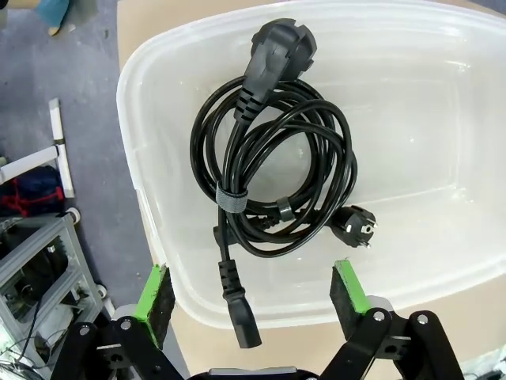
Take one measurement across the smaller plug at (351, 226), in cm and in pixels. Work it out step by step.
Actual size ≈ 3.4 cm
Edge pixels: (345, 243), (359, 207)
Apparent size = sqrt((359 - 345)^2 + (243 - 207)^2) = 39 px
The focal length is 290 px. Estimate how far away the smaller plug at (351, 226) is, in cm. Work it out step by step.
Distance = focal length * actual size / apparent size = 290 * 3.4 / 39 = 25.3 cm
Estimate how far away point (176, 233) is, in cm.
20.0
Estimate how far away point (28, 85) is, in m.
1.105
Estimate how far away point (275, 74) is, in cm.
13.7
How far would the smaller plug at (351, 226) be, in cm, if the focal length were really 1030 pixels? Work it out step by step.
Distance = focal length * actual size / apparent size = 1030 * 3.4 / 39 = 89.8 cm
